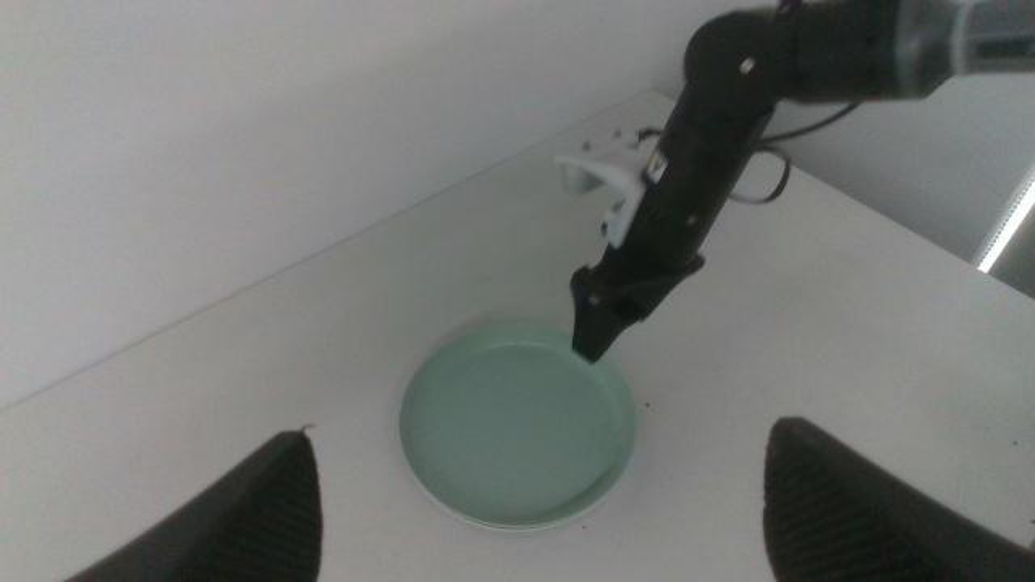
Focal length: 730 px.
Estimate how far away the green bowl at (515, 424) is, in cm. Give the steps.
Actual size ≈ 19.3 cm
Edges: (424, 363), (605, 490)
Size in pixels = √((605 − 424)² + (490 − 363)²) = 221 px
Distance = focal length × actual size ÷ size in pixels = 730 × 19.3 ÷ 221 = 63.8 cm
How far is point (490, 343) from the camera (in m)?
0.67
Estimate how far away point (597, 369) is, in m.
0.65
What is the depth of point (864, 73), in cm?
36.2
